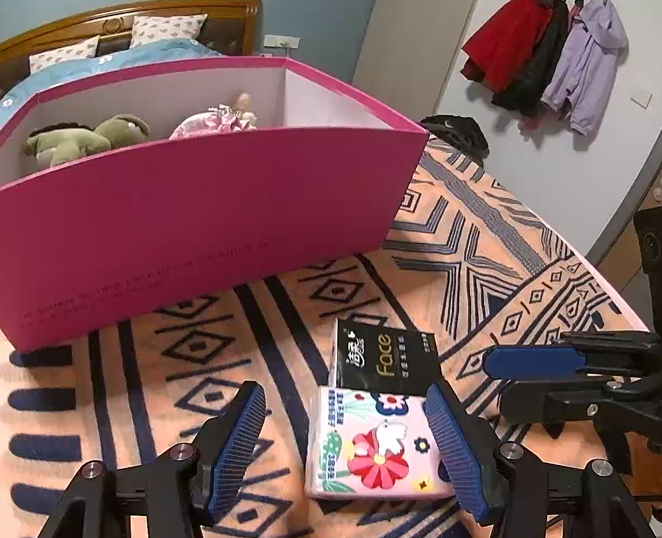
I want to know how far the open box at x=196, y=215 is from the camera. about 15.2 centimetres
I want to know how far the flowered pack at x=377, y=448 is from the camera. about 12.2 centimetres
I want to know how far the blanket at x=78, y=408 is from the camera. about 12.2 centimetres
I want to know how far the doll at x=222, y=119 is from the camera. about 26.4 centimetres
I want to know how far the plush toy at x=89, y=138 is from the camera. about 19.9 centimetres
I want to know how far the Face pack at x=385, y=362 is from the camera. about 16.5 centimetres
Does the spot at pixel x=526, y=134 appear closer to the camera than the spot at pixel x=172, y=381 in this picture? no
